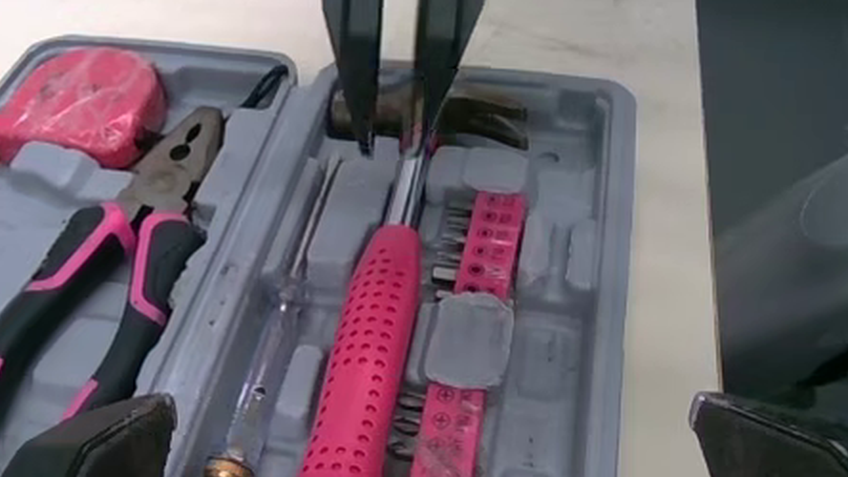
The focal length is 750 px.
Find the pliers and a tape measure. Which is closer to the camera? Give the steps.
Pliers: pixel (73, 296), depth ≈ 24.2 cm
Tape measure: pixel (73, 107), depth ≈ 28.6 cm
Comparison: 24.2 < 28.6
Closer to the camera: pliers
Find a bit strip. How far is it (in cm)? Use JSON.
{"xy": [463, 394], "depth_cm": 20.4}
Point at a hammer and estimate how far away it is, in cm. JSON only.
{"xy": [354, 394], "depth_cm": 20.2}
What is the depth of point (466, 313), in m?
0.219
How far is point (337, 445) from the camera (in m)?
0.193
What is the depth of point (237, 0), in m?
0.348
